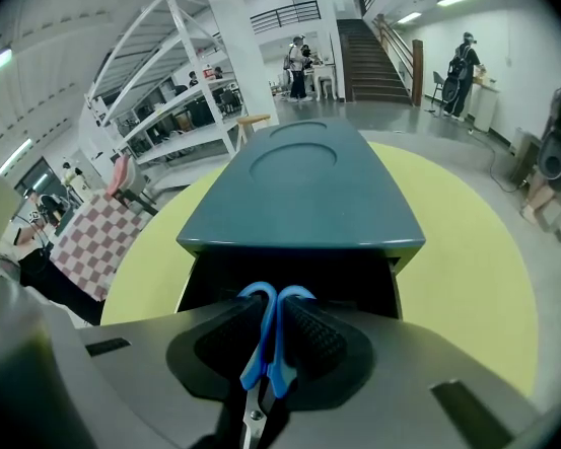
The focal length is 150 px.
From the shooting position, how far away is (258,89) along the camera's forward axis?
1161mm

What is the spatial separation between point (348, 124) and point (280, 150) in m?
0.109

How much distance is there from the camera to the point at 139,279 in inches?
6.73

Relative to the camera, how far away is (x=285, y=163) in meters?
0.131

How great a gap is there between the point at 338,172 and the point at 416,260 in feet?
0.383

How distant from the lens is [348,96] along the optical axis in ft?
7.085

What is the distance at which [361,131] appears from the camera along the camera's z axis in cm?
128.3

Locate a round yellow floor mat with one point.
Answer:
(463,262)

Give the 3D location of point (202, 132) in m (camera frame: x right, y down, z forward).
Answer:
(-0.841, -0.998, 1.380)

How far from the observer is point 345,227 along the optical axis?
7.7 centimetres

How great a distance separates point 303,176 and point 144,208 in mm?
1501

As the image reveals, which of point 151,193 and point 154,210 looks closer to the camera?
point 154,210

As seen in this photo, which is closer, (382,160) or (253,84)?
(382,160)

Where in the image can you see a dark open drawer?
(290, 262)

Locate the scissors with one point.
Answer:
(256, 358)

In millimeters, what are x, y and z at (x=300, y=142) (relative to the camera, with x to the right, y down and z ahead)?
(23, -91, 156)

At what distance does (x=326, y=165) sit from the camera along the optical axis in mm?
117

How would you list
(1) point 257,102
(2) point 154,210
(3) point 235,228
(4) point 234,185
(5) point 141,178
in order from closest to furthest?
(3) point 235,228
(4) point 234,185
(5) point 141,178
(2) point 154,210
(1) point 257,102

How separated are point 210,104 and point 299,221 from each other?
4.401 feet

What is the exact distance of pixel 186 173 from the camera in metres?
1.875
